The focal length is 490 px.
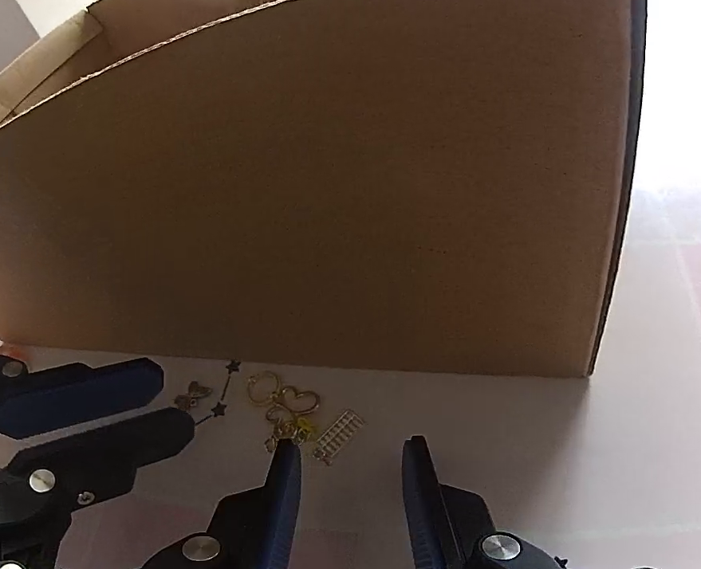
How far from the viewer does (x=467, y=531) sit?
7.8cm

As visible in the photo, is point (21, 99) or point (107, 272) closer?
point (107, 272)

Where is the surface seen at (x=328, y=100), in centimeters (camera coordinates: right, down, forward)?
(-0.3, -2.8, 7.1)

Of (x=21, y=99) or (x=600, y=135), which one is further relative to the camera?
(x=21, y=99)

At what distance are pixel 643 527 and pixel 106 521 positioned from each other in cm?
16.2

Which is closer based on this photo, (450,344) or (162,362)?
(450,344)

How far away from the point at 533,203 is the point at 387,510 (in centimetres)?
8.4

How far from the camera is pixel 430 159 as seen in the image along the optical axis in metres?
0.077

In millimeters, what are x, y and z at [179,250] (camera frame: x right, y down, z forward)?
(-41, -9, 113)

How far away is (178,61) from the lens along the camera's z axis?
0.068 meters

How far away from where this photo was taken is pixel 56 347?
7.96 inches

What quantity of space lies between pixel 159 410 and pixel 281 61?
0.094 m

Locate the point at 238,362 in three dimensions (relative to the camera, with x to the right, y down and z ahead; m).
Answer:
(-0.038, 0.026, 0.163)

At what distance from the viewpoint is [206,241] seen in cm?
10.8

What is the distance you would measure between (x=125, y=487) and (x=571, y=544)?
0.110 meters

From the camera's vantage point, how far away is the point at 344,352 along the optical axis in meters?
0.139

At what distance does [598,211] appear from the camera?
2.99 inches

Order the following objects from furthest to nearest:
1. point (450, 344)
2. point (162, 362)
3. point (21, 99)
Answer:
point (21, 99)
point (162, 362)
point (450, 344)

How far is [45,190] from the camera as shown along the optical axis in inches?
4.01

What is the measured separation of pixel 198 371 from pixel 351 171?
111 mm

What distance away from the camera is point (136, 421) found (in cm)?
11.3

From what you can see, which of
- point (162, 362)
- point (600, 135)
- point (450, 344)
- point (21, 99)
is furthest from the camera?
point (21, 99)

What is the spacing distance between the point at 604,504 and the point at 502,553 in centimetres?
4.9
